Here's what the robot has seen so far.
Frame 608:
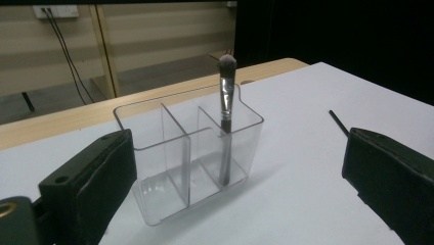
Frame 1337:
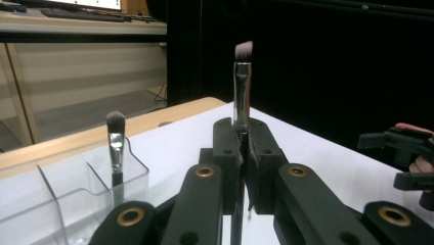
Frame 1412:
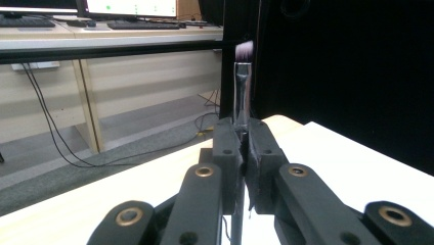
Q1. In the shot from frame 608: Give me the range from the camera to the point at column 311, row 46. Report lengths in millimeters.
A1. 1222mm

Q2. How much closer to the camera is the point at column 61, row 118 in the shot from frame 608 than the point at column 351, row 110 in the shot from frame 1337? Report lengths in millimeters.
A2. 691mm

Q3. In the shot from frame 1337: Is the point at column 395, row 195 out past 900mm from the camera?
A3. No

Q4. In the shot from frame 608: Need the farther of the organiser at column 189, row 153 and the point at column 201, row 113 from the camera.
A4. The point at column 201, row 113

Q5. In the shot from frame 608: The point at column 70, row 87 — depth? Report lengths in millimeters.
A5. 1640mm

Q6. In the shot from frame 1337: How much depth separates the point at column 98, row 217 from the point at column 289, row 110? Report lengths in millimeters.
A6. 1044mm

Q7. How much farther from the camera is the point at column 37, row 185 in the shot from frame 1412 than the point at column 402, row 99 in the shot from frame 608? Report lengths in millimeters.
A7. 691mm

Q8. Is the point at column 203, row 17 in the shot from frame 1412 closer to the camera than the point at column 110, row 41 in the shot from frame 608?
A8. No

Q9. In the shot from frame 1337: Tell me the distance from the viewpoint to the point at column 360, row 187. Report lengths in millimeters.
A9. 407mm

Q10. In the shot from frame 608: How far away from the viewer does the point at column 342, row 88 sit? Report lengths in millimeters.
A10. 493mm

